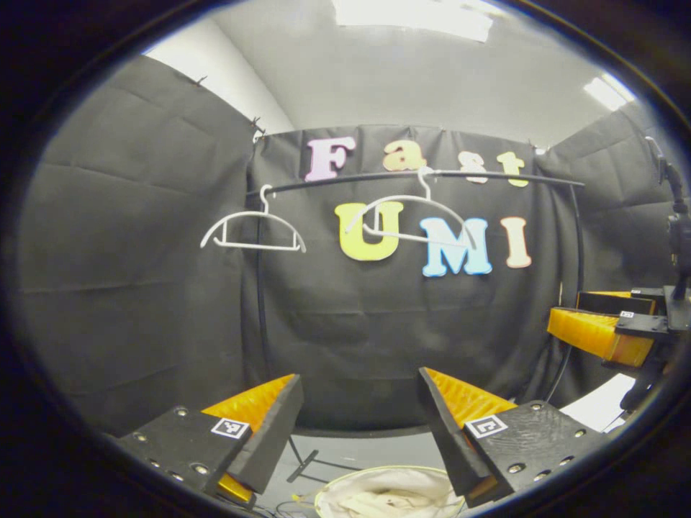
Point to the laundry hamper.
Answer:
[329, 489]

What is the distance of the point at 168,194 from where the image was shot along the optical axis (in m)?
0.65

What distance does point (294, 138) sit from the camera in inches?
43.21

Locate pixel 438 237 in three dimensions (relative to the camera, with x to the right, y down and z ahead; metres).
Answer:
(0.405, -0.107, 0.940)

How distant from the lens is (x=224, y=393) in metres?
0.75

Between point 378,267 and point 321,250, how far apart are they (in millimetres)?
261

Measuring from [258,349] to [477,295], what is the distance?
1.07 metres

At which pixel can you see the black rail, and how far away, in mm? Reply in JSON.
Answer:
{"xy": [415, 175], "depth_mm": 493}

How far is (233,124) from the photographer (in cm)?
94.3

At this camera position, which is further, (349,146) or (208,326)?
(349,146)

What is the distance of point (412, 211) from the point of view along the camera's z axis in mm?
976

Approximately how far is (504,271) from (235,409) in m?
1.14

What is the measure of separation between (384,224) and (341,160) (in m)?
0.43

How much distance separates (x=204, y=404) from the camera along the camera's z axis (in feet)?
2.04

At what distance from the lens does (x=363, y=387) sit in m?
0.92

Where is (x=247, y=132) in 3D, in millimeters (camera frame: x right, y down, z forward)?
(-583, -843, 1075)

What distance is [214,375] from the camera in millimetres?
737
